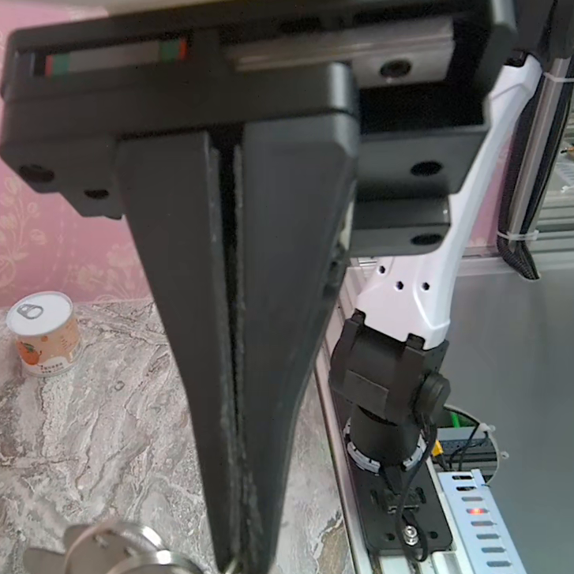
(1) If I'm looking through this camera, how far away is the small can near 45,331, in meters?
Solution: 0.594 m.
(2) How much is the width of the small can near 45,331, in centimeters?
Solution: 7.0 cm.
